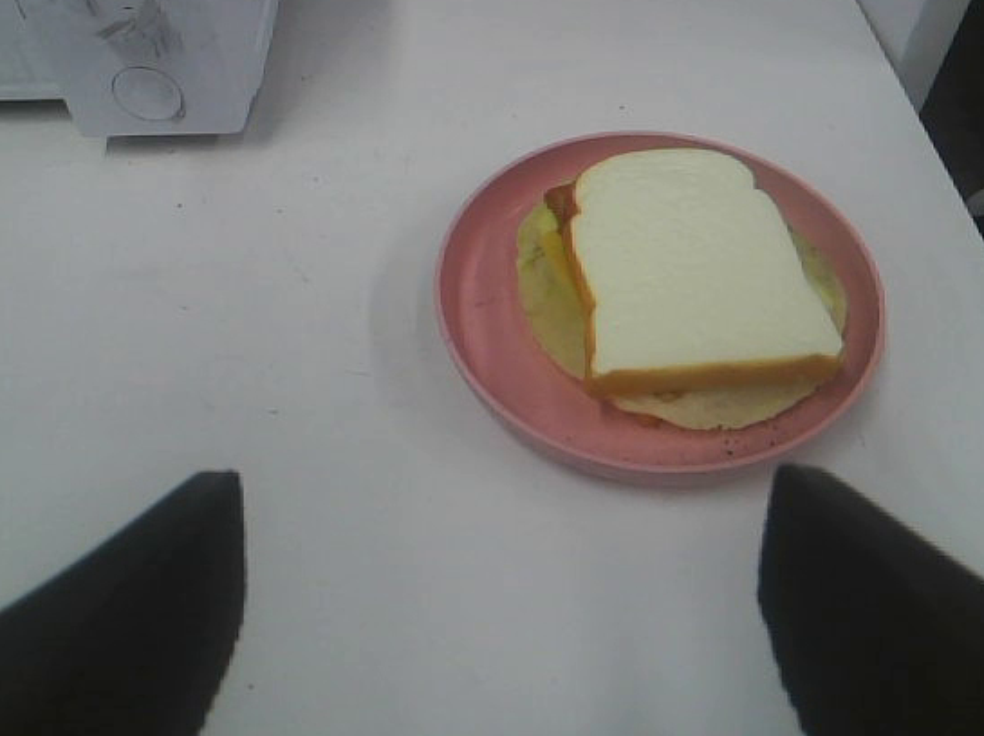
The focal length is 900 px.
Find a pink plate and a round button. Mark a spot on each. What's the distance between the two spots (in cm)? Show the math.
Pink plate: at (497, 356), depth ≈ 42.9 cm
Round button: at (148, 94), depth ≈ 49.1 cm
Difference across the image ≈ 23.4 cm
Depth difference = 49.1 − 42.9 = 6.2 cm
Total distance = √(difference across the image² + depth difference²) = √(23.4² + 6.2²) = 24.2 cm
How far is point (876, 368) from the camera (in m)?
0.433
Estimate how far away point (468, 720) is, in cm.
33.3
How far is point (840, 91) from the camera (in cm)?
56.9
